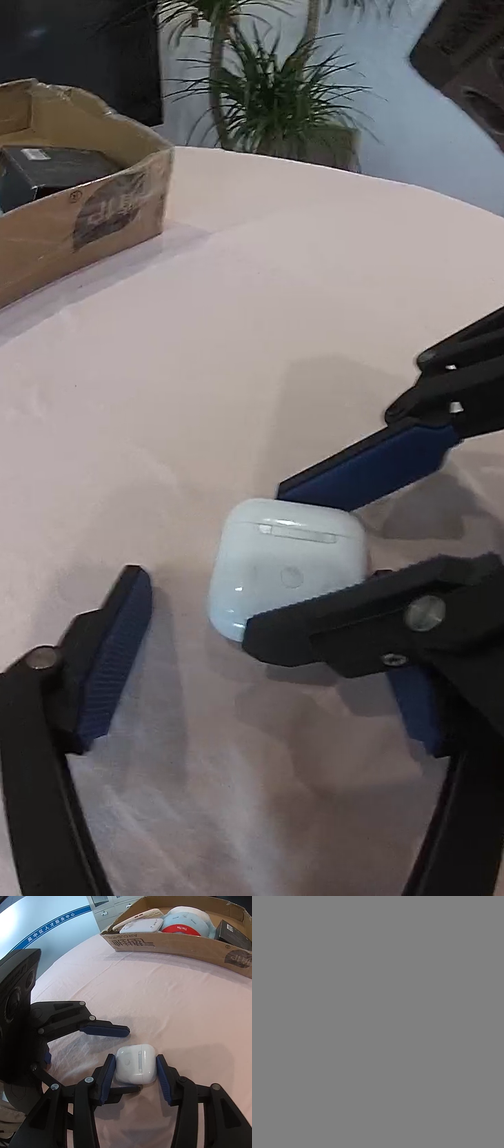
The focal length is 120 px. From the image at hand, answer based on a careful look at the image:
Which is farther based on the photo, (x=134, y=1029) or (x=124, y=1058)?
(x=134, y=1029)

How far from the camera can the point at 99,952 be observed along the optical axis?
0.362m

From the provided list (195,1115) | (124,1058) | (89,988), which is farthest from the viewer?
(89,988)

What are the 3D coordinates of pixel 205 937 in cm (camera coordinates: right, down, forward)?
(12.9, -14.3, 12.6)

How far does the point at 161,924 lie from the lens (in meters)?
0.178

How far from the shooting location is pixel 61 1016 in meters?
0.118

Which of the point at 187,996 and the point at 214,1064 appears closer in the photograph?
the point at 214,1064

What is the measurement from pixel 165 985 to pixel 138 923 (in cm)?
17.0

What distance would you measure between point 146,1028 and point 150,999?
0.157 ft

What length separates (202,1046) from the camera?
0.107m

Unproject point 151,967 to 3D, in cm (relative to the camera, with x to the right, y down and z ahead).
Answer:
(4.9, -10.8, 21.3)

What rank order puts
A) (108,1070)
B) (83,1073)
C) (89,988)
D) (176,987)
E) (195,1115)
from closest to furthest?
(195,1115) < (108,1070) < (83,1073) < (176,987) < (89,988)

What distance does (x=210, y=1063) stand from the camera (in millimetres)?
95

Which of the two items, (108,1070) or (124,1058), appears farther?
(124,1058)

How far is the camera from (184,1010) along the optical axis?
0.139 m

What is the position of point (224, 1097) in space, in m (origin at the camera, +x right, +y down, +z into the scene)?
(0.062, 0.049, 0.044)

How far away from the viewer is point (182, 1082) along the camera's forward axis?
66mm

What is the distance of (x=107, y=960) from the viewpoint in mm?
296

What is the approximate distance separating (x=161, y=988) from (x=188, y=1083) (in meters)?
0.144

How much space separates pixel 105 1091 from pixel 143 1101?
51mm

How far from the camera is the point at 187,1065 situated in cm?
10.3

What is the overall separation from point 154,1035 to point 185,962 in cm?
17.3

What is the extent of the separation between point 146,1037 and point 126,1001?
0.225ft
